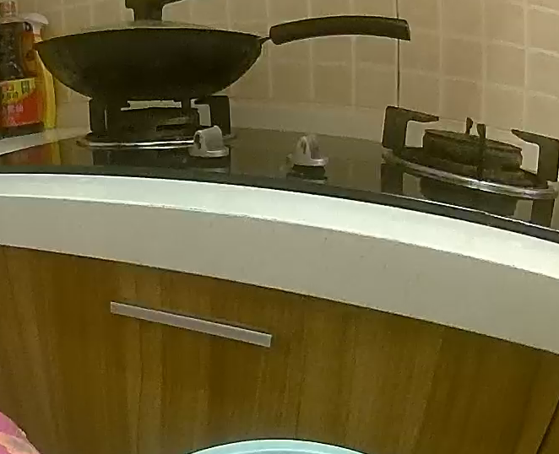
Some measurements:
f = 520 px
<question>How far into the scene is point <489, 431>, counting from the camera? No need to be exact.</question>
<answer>14 inches</answer>
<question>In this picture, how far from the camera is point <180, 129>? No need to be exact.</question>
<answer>27 inches</answer>
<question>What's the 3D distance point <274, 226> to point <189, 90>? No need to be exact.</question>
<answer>14 inches</answer>
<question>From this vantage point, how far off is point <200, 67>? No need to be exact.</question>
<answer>24 inches</answer>
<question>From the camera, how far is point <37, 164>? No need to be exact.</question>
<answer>20 inches</answer>
